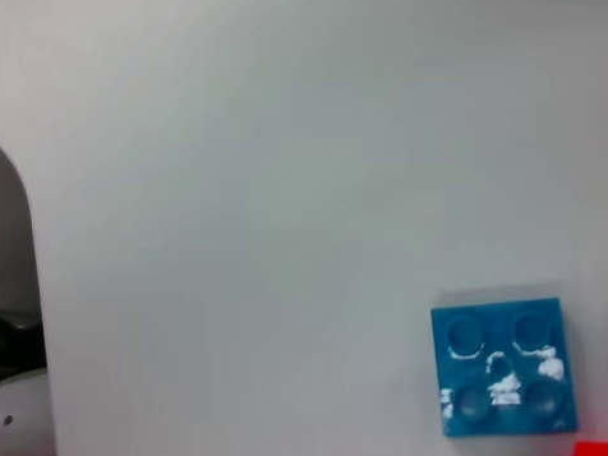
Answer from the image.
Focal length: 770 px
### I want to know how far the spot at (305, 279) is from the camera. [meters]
The depth is 0.217 meters.

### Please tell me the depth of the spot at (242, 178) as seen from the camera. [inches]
The camera is 9.0 inches from the spot at (242, 178).

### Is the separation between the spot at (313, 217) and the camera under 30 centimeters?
Yes

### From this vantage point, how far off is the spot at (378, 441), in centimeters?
The spot at (378, 441) sits about 20.1 centimeters away.

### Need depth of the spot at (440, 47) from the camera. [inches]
8.7 inches or so.

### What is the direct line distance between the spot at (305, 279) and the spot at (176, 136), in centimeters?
Estimated: 6.3 centimeters.

